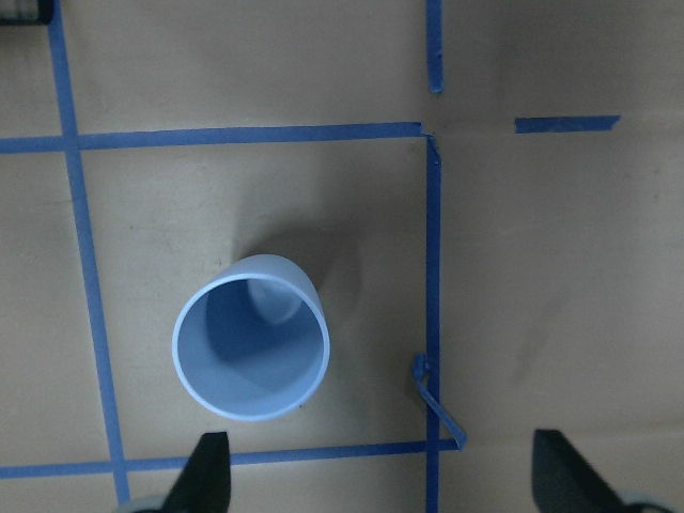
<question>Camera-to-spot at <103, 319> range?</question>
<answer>0.349 meters</answer>
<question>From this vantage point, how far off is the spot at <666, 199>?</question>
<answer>0.352 meters</answer>
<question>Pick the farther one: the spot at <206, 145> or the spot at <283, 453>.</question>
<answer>The spot at <283, 453></answer>
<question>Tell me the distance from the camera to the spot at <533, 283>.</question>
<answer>0.361 meters</answer>
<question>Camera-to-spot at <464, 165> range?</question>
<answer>0.339 meters</answer>
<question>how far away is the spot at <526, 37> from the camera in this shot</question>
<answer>0.323 meters</answer>
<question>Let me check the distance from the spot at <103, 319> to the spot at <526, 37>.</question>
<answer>0.346 meters</answer>
